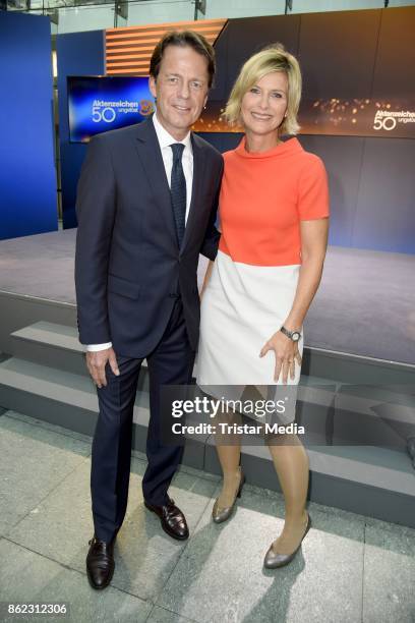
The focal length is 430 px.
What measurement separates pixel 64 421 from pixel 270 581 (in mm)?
1452

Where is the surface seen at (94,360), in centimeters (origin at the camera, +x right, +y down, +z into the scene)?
(-38, 17, 146)

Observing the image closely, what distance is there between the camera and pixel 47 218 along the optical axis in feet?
21.2

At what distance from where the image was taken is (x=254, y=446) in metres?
2.16

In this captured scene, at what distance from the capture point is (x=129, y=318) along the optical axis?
1.48 m

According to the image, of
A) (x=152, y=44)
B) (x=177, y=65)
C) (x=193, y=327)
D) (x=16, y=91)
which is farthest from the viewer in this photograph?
(x=152, y=44)

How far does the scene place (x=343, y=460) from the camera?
2.07 meters

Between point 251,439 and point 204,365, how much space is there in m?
0.66

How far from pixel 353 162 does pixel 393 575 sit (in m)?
5.42

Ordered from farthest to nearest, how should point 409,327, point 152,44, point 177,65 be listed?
1. point 152,44
2. point 409,327
3. point 177,65

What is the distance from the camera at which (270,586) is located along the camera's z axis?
63.9 inches

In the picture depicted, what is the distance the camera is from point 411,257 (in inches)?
229

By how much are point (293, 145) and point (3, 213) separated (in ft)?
17.6

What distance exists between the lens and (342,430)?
223cm

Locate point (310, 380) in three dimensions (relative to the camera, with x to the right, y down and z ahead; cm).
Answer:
(58, 39, 246)

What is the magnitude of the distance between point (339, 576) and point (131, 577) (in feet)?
2.61

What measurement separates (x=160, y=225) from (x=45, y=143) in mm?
5618

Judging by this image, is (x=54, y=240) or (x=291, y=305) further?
(x=54, y=240)

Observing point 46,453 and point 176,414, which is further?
point 46,453

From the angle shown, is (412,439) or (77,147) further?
(77,147)

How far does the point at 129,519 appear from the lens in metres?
1.91

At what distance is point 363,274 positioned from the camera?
4668 mm

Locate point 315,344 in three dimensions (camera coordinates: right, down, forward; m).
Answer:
(0.64, 0.20, 2.58)
